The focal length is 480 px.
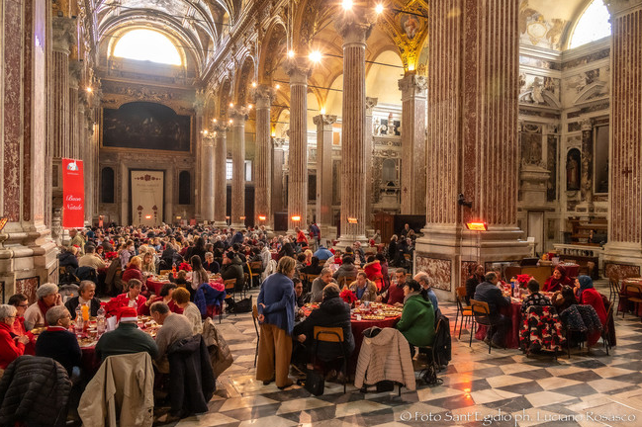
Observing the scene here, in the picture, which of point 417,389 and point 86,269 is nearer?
point 417,389

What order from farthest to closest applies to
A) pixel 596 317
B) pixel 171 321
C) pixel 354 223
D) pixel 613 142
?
pixel 354 223 > pixel 613 142 > pixel 596 317 > pixel 171 321

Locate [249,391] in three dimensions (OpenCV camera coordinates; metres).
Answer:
(-0.72, 1.81, 4.85)

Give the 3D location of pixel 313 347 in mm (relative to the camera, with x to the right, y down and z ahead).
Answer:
(-82, 1368, 4884)

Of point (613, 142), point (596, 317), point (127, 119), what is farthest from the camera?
point (127, 119)

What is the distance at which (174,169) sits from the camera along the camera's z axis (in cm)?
3512

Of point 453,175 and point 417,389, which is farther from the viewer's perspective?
point 453,175

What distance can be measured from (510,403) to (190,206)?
3320cm

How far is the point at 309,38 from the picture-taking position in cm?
1799

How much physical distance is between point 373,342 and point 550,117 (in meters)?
16.0

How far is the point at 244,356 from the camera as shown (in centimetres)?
608

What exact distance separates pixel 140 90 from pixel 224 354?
3330 centimetres

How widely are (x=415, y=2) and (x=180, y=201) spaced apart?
23.2m

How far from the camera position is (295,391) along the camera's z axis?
4881 millimetres

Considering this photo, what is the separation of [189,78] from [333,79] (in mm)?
13162

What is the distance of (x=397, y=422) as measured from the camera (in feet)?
13.6

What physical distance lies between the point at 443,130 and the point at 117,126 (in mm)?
29855

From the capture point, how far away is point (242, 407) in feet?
14.6

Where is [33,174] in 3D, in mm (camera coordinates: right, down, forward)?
(-3702, -503, 6083)

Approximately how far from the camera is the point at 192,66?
35696 millimetres

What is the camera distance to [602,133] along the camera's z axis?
16657mm

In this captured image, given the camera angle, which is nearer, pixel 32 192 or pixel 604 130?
pixel 32 192

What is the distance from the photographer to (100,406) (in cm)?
362
